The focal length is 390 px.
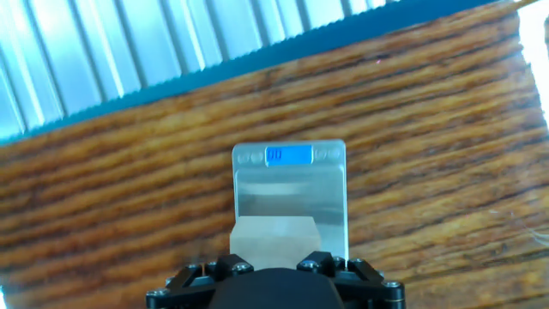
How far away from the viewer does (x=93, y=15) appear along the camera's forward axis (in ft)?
1.173

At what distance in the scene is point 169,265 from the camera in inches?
14.93

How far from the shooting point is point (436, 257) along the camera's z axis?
0.385 metres

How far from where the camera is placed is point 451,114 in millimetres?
372

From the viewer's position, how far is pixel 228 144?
36.9cm

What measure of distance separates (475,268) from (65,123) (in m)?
0.421

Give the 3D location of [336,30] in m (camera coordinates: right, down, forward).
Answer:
(0.055, -0.121, 0.362)

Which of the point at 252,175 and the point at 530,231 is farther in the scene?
the point at 530,231

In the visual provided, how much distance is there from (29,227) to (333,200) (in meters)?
0.291

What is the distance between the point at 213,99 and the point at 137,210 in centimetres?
12.9

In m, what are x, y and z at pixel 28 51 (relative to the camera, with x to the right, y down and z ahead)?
(-0.231, -0.100, 0.359)

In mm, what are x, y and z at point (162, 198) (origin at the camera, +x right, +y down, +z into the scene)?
(-111, 37, 372)

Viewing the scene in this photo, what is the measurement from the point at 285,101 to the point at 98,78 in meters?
0.176

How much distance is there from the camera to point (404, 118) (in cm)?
37.1

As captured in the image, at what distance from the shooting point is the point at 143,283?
0.380 meters

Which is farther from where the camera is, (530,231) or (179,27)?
(530,231)

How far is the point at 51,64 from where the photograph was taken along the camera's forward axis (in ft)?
1.183

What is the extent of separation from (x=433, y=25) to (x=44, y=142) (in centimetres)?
38.1

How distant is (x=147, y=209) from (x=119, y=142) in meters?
0.070

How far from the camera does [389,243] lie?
383mm
